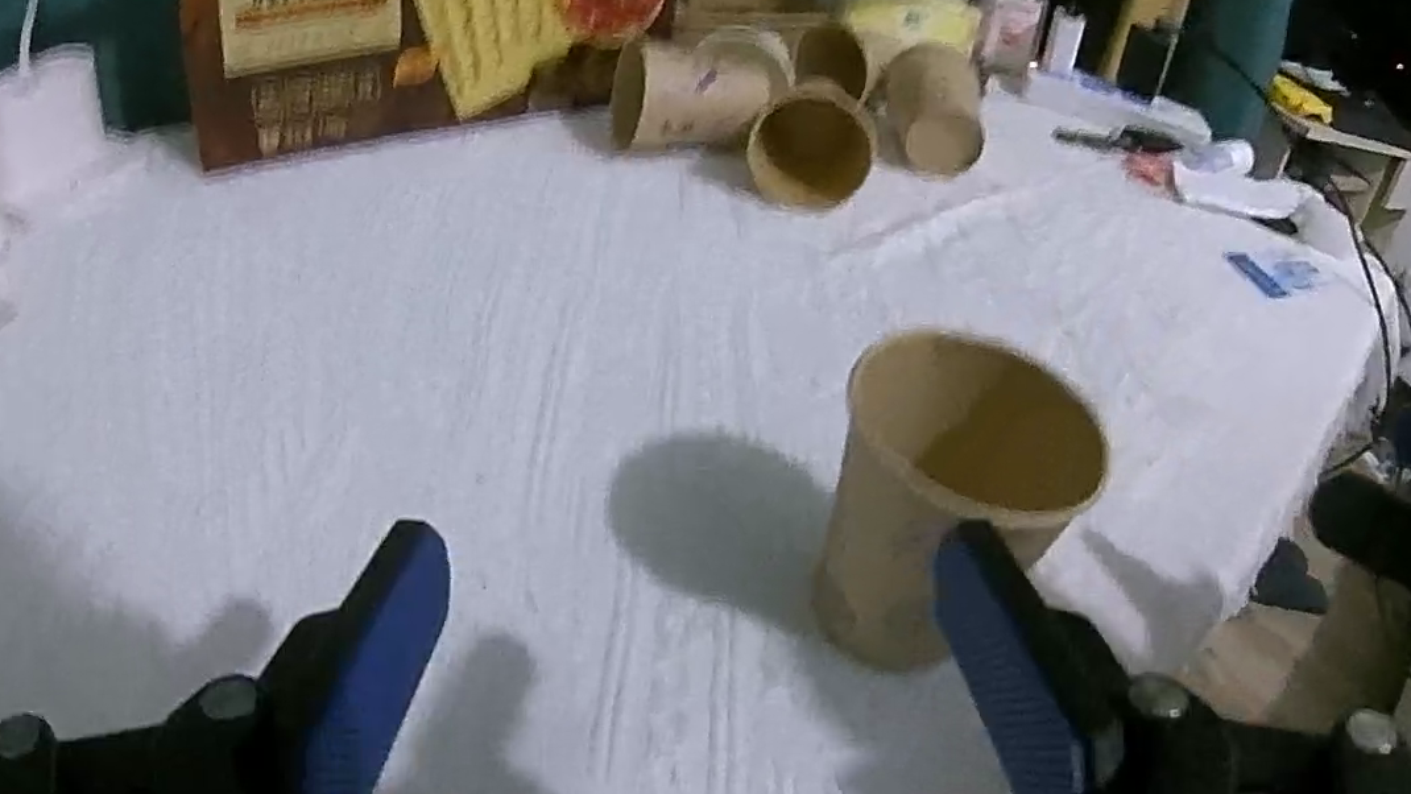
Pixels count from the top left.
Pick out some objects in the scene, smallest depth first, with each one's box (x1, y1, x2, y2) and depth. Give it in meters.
1. brown paper cup: [814, 331, 1108, 670], 0.237 m
2. brown paper cup: [611, 40, 773, 150], 0.458 m
3. blue packet: [1226, 252, 1327, 299], 0.466 m
4. brown paper cup: [748, 82, 874, 211], 0.469 m
5. brown paper cup: [882, 44, 984, 177], 0.500 m
6. brown paper cup: [794, 22, 872, 102], 0.564 m

